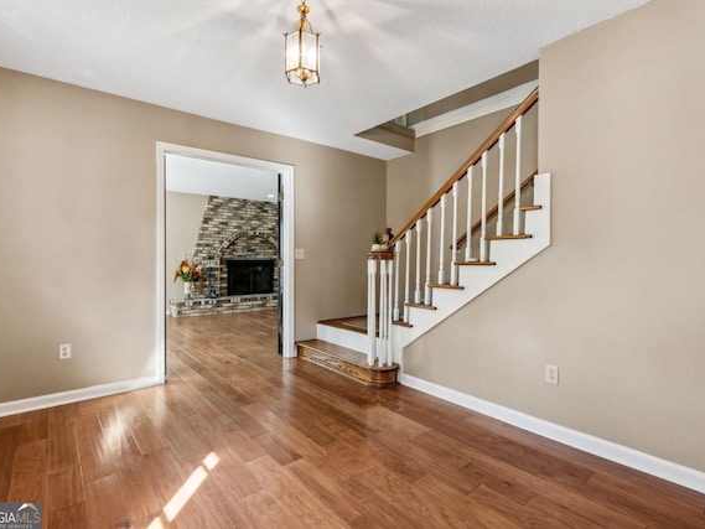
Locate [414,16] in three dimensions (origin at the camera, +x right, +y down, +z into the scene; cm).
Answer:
(36, -141, 208)

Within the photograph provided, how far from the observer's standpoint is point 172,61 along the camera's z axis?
2525 mm

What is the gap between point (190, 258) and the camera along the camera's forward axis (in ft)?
25.6

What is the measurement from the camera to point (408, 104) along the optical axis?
3.24m

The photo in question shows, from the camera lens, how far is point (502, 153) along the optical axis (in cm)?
247

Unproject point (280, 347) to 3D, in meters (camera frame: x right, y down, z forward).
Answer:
(-0.82, 0.95, 4.21)

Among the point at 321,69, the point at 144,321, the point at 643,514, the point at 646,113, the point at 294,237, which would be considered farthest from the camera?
the point at 294,237

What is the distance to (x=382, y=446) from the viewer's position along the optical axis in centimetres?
218

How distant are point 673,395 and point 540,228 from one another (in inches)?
43.6

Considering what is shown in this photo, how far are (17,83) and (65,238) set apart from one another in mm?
1139

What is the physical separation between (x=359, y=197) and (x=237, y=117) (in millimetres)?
1761

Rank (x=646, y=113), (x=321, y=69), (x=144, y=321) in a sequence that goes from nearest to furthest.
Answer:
(x=646, y=113) → (x=321, y=69) → (x=144, y=321)

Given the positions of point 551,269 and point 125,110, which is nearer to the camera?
point 551,269

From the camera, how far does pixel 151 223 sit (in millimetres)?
3201

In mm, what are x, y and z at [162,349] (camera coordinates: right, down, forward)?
(-1680, 759, 3272)

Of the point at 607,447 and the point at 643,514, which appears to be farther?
the point at 607,447

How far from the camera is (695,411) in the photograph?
1.77 metres

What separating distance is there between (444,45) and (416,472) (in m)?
2.57

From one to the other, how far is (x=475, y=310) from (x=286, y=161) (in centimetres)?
257

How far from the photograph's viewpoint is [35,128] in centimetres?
274

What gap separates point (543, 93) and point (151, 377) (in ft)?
12.3

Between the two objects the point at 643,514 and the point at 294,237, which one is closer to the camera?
the point at 643,514

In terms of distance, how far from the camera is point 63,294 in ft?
9.33
